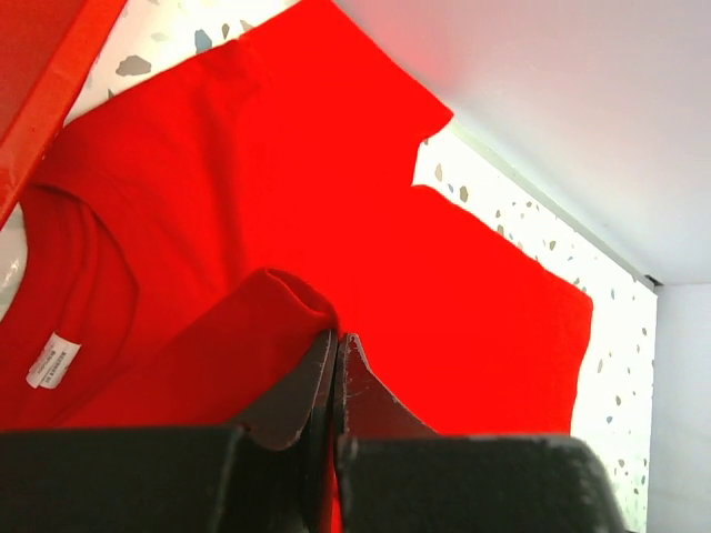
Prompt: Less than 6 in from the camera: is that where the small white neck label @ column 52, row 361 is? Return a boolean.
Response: False

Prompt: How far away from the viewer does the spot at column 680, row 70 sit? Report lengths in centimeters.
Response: 36.4

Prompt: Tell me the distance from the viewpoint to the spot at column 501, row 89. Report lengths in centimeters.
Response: 42.8

